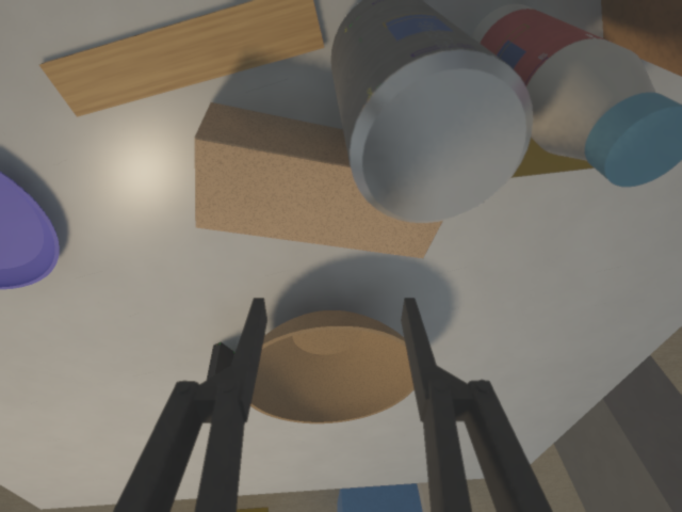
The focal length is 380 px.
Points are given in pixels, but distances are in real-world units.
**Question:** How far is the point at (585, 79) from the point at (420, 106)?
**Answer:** 0.07 meters

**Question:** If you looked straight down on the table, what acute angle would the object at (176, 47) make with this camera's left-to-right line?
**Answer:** 13 deg

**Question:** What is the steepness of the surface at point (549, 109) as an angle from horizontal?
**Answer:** 70 deg

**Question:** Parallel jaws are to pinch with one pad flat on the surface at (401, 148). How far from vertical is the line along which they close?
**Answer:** 0 deg

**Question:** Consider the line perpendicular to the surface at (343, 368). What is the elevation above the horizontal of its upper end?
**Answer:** 50 deg

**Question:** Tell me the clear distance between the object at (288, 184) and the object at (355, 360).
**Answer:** 0.07 meters

